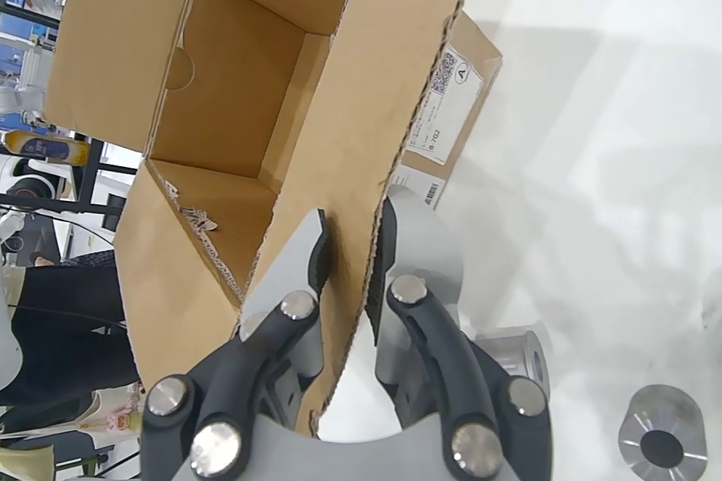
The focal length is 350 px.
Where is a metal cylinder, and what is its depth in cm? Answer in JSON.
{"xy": [664, 437], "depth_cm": 16.3}
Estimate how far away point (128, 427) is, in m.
1.158
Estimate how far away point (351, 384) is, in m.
0.357
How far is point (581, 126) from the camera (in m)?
0.246
